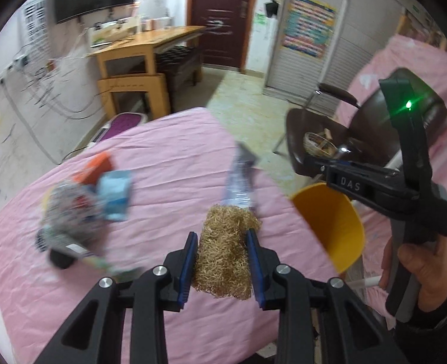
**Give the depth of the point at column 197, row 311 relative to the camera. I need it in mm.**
Roughly 152 millimeters.

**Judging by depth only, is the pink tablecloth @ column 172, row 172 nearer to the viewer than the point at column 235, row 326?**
no

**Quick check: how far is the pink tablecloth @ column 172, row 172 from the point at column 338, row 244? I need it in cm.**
Estimated: 46.7 centimeters.

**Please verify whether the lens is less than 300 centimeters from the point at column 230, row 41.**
yes

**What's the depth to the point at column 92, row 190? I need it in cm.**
Estimated at 20.5 centimeters.

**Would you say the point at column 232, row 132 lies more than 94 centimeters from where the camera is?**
yes

